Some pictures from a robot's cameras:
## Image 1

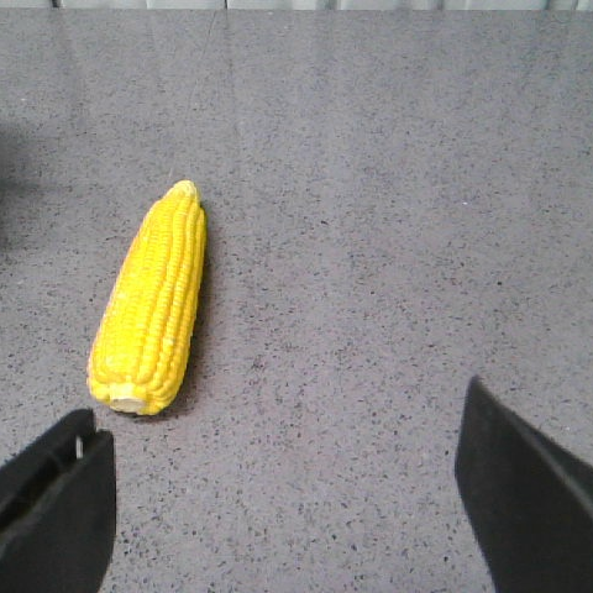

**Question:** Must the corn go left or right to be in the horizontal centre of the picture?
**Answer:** right

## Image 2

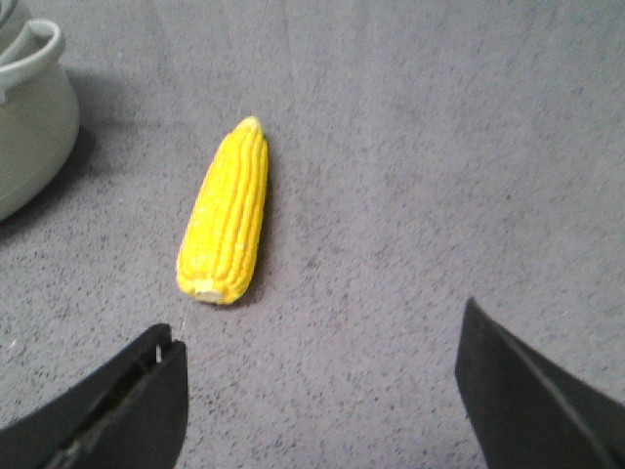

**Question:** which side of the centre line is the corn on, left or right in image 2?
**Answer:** left

